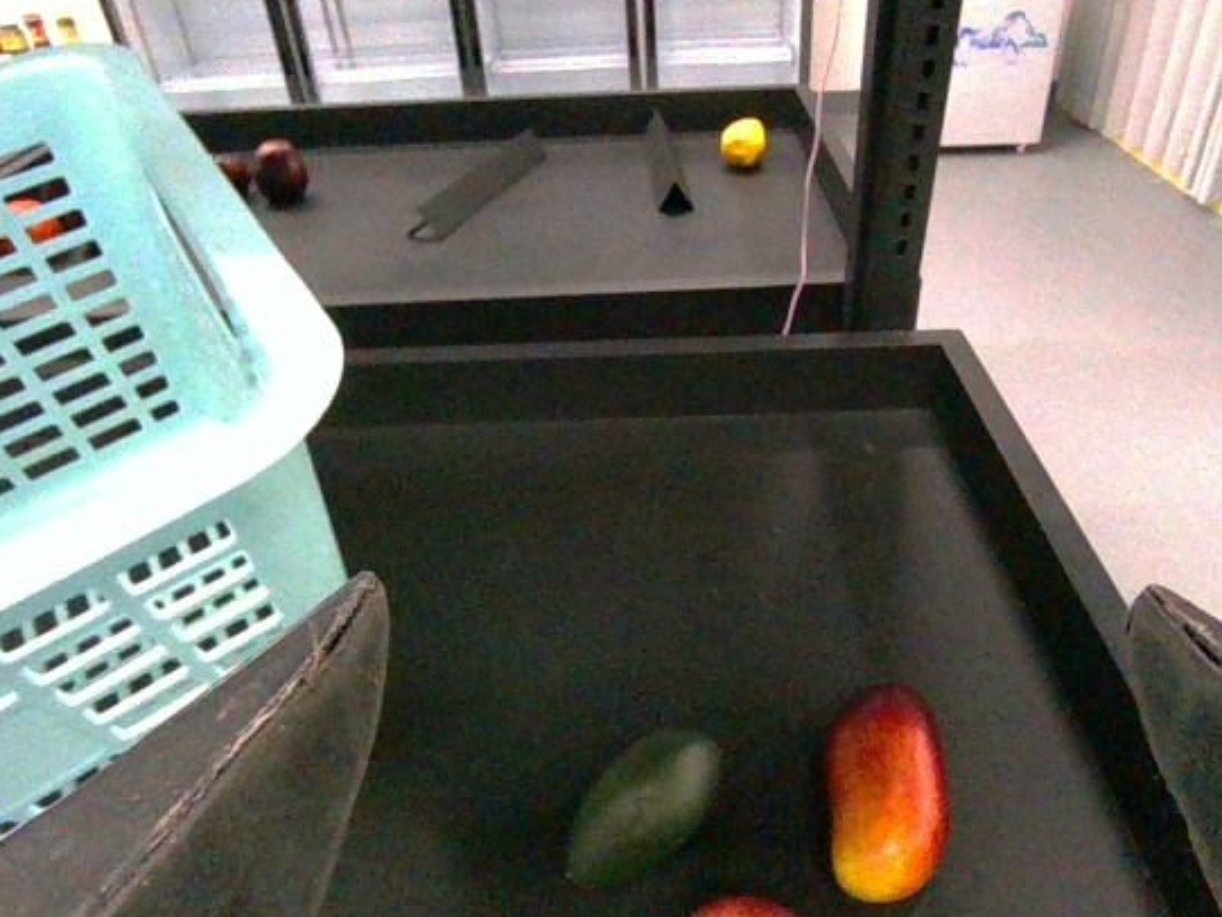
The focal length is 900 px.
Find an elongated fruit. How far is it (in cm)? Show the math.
Position in the image: (886, 789)
Edges: (829, 797), (948, 790)
Size in the image = √((948 − 829)² + (797 − 790)²) = 119 px
Actual size ≈ 6.3 cm
Depth = focal length × actual size / size in the image = 900 × 6.3 / 119 = 47.6 cm
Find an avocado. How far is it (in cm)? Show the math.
Position in the image: (642, 809)
Edges: (575, 881), (709, 737)
Size in the image = √((709 − 575)² + (881 − 737)²) = 197 px
Actual size ≈ 9.9 cm
Depth = focal length × actual size / size in the image = 900 × 9.9 / 197 = 45.2 cm
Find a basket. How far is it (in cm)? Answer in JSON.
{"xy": [95, 310], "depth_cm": 43.2}
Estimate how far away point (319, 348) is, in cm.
23.1
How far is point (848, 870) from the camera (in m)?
0.45
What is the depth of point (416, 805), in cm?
50.9
